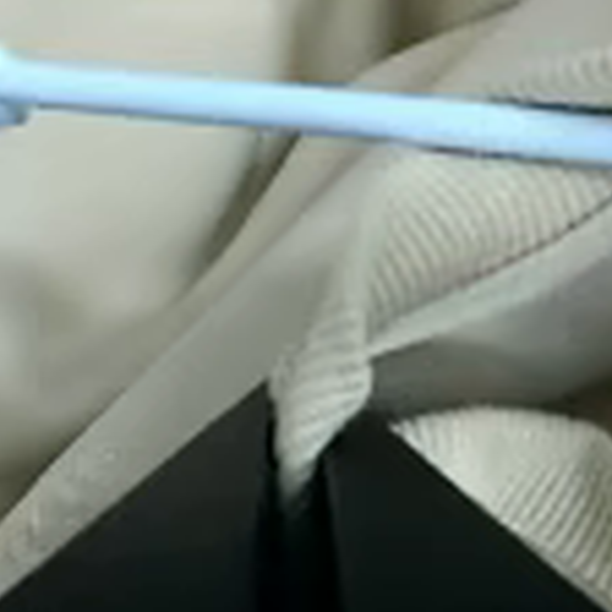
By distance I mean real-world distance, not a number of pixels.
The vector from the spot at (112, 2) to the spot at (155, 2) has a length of 1 centimeter.
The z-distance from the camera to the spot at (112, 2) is 30 centimeters.
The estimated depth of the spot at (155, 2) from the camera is 30 centimeters.
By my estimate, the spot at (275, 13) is 31 centimeters from the camera.
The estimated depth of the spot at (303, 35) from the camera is 32 centimeters.
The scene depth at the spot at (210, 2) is 31 centimeters.
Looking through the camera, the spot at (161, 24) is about 30 centimeters away.
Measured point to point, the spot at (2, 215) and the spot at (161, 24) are 6 centimeters apart.
